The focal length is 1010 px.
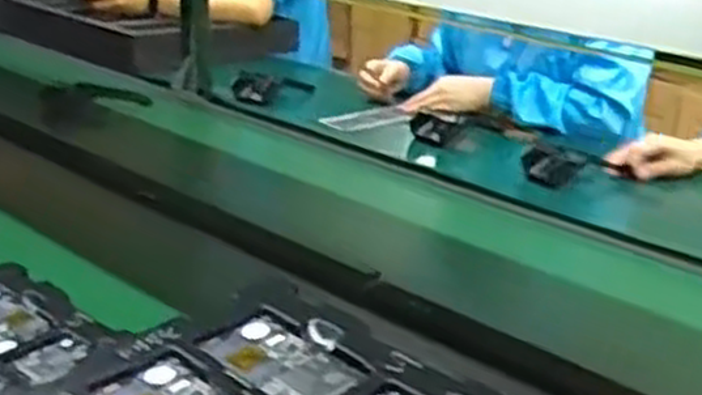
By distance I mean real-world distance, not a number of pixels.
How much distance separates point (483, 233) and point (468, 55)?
1.359ft

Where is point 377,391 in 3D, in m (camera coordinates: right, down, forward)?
(0.018, 0.132, 0.703)

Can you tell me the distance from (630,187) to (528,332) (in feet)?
1.170

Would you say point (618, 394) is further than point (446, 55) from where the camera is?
No

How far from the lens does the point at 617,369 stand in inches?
64.70

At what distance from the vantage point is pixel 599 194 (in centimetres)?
159.9

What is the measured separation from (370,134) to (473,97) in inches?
8.27

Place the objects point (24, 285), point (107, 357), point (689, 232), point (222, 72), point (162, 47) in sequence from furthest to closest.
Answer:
point (162, 47) > point (222, 72) > point (689, 232) > point (24, 285) > point (107, 357)

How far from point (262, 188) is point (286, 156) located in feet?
0.360

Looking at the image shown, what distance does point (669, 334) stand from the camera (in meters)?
1.568

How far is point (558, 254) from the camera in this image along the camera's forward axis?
1719 millimetres

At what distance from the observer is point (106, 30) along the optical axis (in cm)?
239.1

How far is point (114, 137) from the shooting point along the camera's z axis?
2.098 m

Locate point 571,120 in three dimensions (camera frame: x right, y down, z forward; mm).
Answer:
(399, -138, 1796)

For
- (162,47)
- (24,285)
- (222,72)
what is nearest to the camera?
(24,285)

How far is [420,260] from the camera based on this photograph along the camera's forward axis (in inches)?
74.09

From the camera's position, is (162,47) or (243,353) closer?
(243,353)

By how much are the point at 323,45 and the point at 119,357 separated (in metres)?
2.000

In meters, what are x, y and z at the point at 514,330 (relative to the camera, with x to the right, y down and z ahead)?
(0.292, 0.236, 1.806)

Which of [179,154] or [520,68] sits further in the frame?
[179,154]

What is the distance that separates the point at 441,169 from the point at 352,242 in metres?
0.373

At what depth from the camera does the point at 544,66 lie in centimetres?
183.6

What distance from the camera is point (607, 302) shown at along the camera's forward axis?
5.567ft
